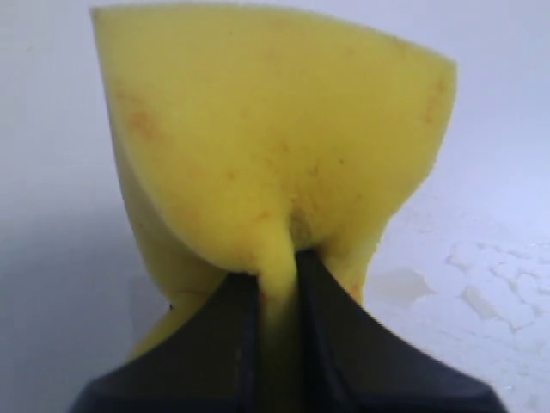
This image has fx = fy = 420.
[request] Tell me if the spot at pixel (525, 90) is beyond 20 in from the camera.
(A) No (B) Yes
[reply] A
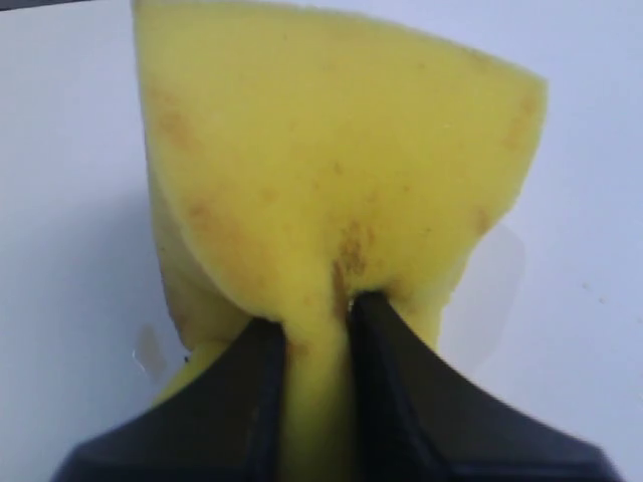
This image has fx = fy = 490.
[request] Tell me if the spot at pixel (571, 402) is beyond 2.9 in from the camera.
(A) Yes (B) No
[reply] A
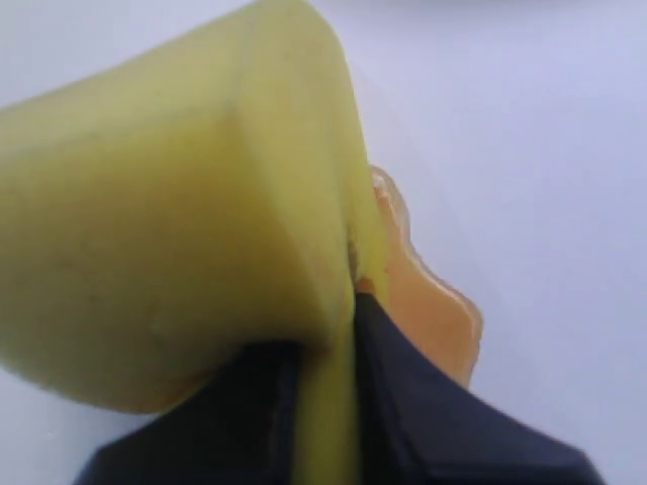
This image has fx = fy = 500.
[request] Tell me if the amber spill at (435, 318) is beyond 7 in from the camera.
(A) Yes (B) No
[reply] B
